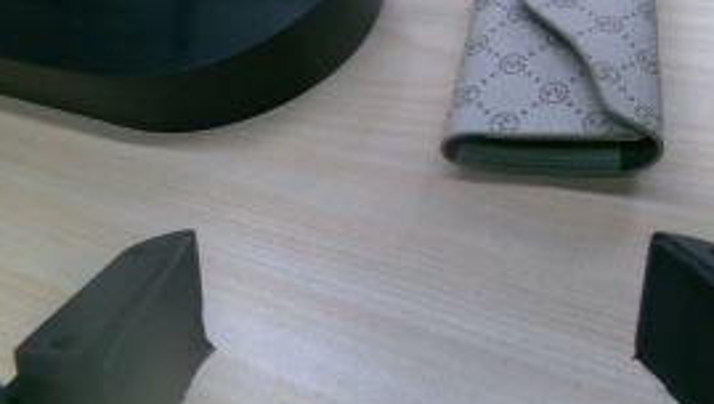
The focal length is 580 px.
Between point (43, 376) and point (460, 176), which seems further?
point (460, 176)

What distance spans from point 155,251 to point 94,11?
26.0 centimetres

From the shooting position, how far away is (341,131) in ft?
0.710

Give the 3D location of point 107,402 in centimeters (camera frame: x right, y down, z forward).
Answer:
(-2.9, 2.3, 6.6)

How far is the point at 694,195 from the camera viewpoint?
0.556ft

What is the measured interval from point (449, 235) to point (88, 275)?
0.124 metres

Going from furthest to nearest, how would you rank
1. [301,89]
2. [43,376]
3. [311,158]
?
[301,89] → [311,158] → [43,376]

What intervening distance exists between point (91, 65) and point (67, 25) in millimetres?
44

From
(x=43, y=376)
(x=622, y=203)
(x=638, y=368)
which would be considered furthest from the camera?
(x=622, y=203)

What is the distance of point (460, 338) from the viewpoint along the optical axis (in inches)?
6.23

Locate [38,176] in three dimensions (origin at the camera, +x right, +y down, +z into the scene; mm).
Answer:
(-129, -10, 237)

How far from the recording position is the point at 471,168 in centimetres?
19.3

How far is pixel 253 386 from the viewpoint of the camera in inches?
6.40

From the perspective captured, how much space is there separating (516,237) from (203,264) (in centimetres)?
10.2

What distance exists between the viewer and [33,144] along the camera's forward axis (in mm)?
250

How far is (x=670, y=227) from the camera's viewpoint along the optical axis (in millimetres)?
165

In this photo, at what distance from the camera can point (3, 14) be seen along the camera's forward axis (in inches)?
12.77

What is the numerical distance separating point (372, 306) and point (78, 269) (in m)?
0.107

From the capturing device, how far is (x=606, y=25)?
183 millimetres

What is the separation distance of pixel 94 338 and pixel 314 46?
0.175 metres

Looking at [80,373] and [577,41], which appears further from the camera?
[577,41]

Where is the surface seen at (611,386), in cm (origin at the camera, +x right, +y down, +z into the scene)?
(6.4, 4.7, 14.2)
